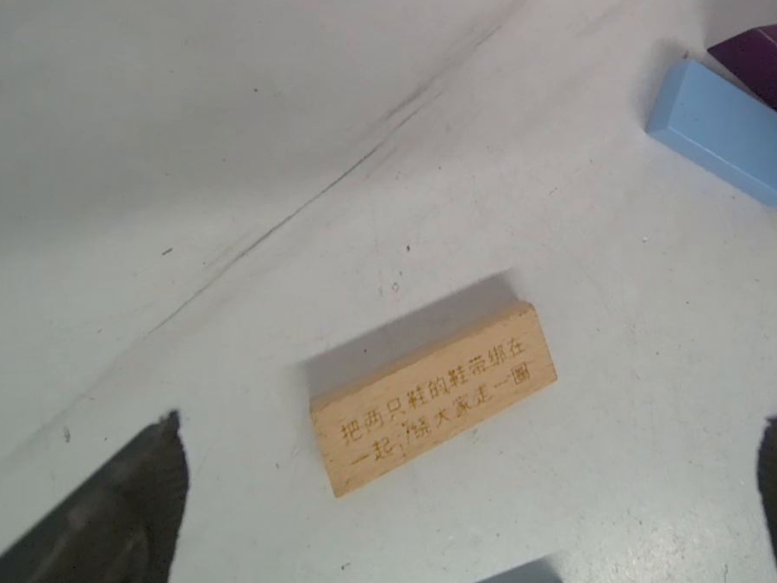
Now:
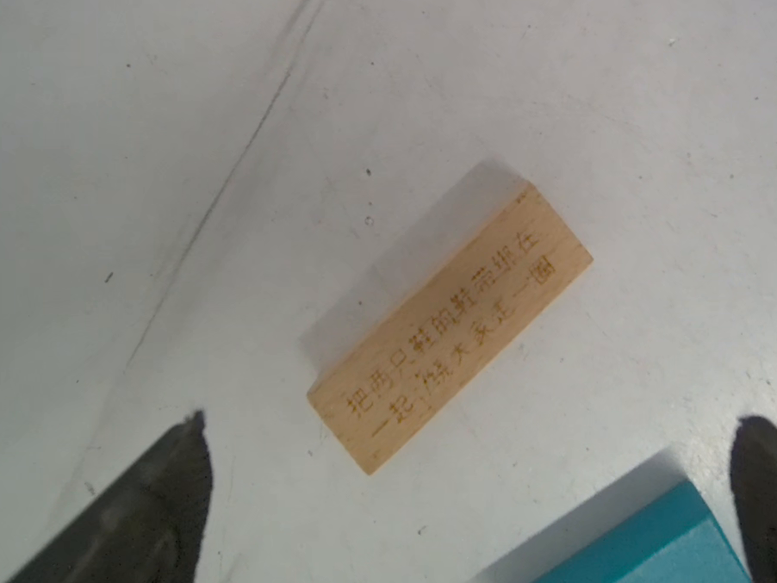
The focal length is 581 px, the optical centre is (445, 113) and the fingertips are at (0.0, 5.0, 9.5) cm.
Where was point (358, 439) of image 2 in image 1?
[339, 463]
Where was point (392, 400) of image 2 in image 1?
[377, 439]
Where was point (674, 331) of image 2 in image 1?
[587, 457]
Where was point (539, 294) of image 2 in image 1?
[513, 391]
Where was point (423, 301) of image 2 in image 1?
[425, 366]
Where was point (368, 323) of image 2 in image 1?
[367, 369]
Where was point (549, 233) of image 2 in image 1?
[533, 347]
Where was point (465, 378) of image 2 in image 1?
[439, 439]
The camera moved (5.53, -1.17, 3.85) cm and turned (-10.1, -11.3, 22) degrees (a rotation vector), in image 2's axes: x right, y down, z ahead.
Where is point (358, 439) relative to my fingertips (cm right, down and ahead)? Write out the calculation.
In image 1: (339, 463)
Lens distortion: small
Corrected for the turn = (339, 463) rotated by (10.1, 11.3, -22) degrees = (565, 331)
Disparity in x = 565 - 358 = 207 px
Pixels from centre = 565 - 445 = 120 px
Depth = (focal length · move right - pixels from centre · move ahead) / disparity = (581 · 5.53 - 120 · 3.85) / 207 = (3212.93 - 462) / 207 = 2750.93 / 207 = 13.3 cm
Right of the camera ≈ -2.0 cm
Down from the camera ≈ 7.0 cm
Offset = (right, down, depth) - fingertips = (-2.0, 7.0, 13.3) - (0.0, 5.0, 9.5) = (-2.0, 2.0, 3.8) cm
Would closing now pinch that exact spot? no
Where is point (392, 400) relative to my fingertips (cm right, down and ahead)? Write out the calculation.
In image 1: (377, 439)
Lens distortion: small
Corrected for the turn = (377, 439) rotated by (10.1, 11.3, -22) degrees = (591, 302)
Disparity in x = 591 - 392 = 199 px
Pixels from centre = 591 - 445 = 146 px
Depth = (focal length · move right - pixels from centre · move ahead) / disparity = (581 · 5.53 - 146 · 3.85) / 199 = (3212.93 - 562.1) / 199 = 2650.83 / 199 = 13.3 cm
Right of the camera ≈ -1.2 cm
Down from the camera ≈ 6.2 cm
Offset = (right, down, depth) - fingertips = (-1.2, 6.2, 13.3) - (0.0, 5.0, 9.5) = (-1.2, 1.2, 3.8) cm
Would closing now pinch that exact spot? no
